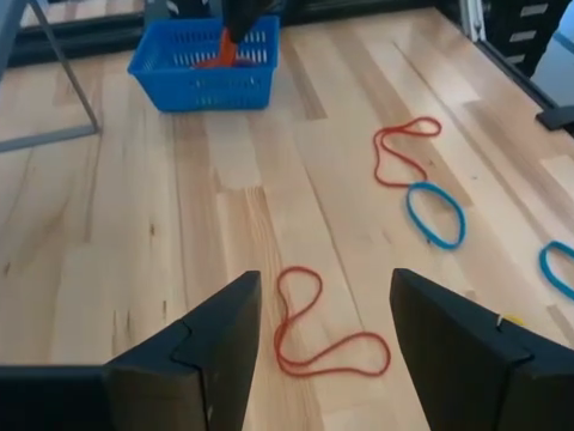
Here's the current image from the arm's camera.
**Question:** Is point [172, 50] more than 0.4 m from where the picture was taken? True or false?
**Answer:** true

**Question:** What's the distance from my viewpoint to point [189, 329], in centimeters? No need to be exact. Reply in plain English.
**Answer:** Relative to the camera, point [189, 329] sits at a depth of 7 cm.

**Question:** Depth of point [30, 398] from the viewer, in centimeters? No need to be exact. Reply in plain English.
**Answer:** From the viewpoint of this photo, point [30, 398] is 4 cm away.

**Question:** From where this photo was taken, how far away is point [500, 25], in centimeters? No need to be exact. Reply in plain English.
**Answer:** The distance between the lens and point [500, 25] is 62 cm.

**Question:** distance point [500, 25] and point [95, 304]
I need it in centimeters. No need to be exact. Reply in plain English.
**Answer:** The distance separating point [500, 25] and point [95, 304] is roughly 70 cm.

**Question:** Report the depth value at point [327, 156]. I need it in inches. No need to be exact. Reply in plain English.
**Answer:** From the viewpoint of this photo, point [327, 156] is 15 in away.

